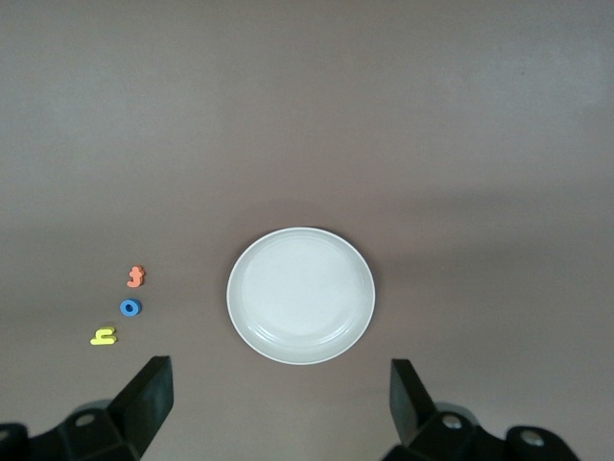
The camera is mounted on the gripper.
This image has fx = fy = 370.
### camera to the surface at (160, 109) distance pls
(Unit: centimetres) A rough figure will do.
That's 46 centimetres.

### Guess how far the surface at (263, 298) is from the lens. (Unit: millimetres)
Close to 517 millimetres.

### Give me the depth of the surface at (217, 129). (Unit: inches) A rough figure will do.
Looks like 18 inches.

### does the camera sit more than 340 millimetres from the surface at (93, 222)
Yep

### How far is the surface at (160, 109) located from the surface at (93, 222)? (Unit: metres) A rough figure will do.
Roughly 0.18 metres.

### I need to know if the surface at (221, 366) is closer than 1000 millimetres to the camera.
Yep

